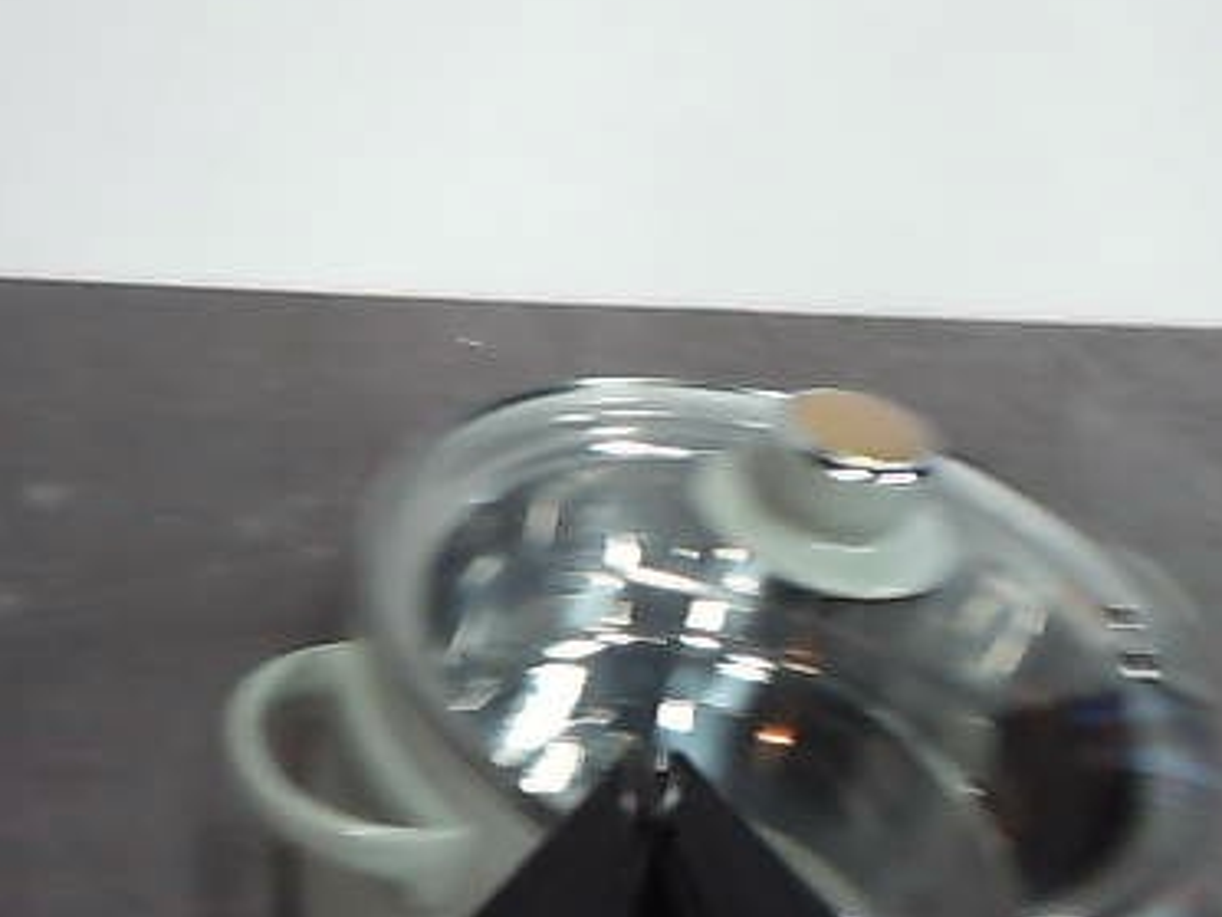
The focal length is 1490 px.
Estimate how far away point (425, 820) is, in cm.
32.9
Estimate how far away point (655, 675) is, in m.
0.493
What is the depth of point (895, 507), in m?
0.360
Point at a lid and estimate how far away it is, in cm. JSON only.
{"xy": [937, 695], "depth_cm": 49.8}
